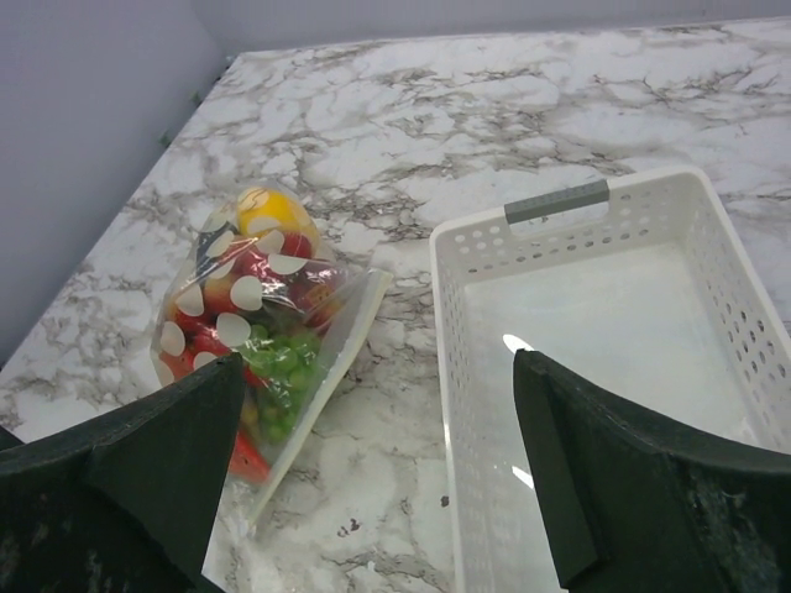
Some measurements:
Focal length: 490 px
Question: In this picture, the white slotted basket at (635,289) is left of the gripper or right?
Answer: right

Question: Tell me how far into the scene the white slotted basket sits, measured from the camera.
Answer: 406 mm

